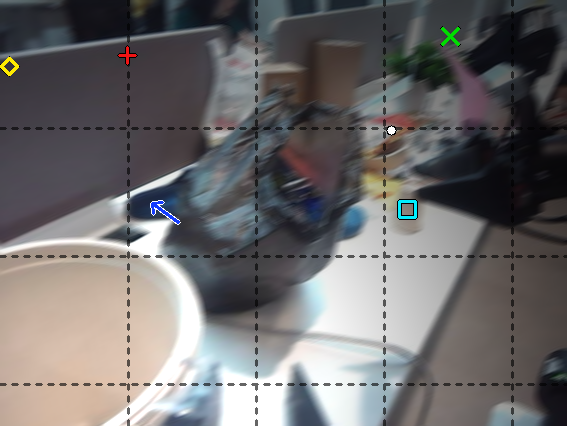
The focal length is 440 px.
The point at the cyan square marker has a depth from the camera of 97.0 centimetres.
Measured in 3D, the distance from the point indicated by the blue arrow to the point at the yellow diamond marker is 37.6 centimetres.
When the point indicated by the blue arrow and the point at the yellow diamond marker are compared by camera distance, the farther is the point indicated by the blue arrow.
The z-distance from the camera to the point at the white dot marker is 114.6 centimetres.
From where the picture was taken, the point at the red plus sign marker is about 87.5 centimetres away.
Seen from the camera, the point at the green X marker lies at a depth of 287.1 centimetres.
